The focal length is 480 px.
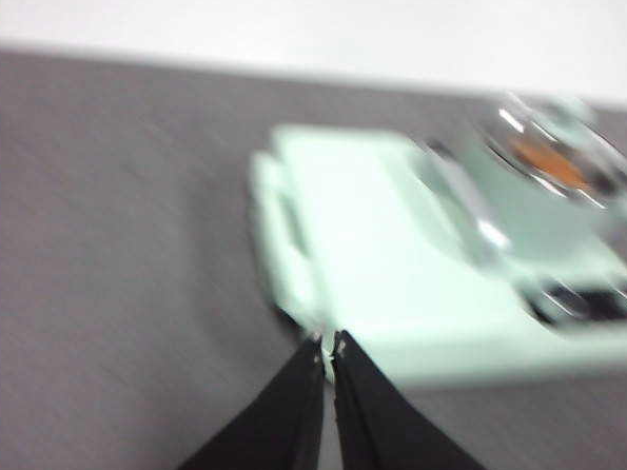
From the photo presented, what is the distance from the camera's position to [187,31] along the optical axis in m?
0.717

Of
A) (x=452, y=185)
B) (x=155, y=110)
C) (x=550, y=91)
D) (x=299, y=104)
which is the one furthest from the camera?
(x=550, y=91)

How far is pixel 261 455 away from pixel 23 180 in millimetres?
530

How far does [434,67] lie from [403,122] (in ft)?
0.559

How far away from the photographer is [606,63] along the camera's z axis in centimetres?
91.1

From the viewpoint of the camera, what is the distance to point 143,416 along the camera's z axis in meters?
0.348

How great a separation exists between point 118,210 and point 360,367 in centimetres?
45.4

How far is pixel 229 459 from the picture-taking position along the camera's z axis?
0.072m

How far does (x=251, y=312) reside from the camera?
1.418 ft

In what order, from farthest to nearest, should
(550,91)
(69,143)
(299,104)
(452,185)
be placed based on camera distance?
(550,91)
(299,104)
(69,143)
(452,185)

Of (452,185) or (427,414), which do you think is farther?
(452,185)

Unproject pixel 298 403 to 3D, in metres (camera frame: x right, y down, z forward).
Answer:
(-0.003, 0.030, 0.086)

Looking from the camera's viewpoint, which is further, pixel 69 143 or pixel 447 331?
pixel 69 143

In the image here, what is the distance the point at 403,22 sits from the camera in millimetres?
770

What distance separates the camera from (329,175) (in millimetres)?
454

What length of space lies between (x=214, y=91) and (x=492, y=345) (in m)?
0.541

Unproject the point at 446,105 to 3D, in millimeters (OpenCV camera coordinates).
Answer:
(227, -221, 813)

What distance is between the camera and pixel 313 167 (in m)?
0.460

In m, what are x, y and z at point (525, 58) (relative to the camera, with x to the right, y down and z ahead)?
(0.388, -0.323, 0.866)

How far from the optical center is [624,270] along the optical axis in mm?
473

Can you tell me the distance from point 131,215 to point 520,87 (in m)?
0.758

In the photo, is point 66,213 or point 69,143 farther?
point 69,143

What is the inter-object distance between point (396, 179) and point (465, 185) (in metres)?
0.076
